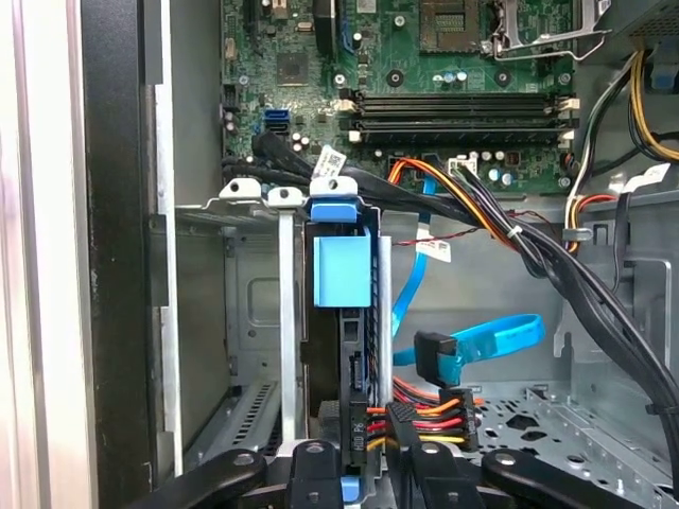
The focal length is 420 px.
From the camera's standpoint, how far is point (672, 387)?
0.600 feet

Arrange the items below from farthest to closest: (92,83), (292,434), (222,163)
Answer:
(222,163)
(292,434)
(92,83)

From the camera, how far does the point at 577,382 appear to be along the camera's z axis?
0.974 ft

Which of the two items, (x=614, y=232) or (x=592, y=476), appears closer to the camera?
(x=592, y=476)

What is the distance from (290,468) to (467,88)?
0.273 m

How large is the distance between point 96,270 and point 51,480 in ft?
0.939

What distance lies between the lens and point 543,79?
0.291 meters

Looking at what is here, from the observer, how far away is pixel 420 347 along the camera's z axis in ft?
0.641

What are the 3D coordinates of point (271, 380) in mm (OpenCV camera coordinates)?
(-48, 88, 306)

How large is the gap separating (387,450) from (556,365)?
0.229 m

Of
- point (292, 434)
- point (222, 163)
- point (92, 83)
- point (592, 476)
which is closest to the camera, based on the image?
point (92, 83)

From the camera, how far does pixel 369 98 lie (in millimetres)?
283

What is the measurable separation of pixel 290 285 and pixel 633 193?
19.7 centimetres

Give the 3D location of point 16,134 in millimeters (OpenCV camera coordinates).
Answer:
(-240, -94, 312)

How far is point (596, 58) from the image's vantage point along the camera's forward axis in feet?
0.955

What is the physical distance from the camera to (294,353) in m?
0.160

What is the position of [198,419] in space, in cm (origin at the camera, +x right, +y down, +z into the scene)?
(-7.2, 8.4, 22.0)

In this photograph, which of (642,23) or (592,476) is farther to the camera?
(642,23)

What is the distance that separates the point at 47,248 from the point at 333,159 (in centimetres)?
24.1

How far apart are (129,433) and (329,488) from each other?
85mm

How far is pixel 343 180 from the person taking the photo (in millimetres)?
153

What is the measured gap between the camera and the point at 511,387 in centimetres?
31.5

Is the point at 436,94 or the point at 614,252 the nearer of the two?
the point at 614,252
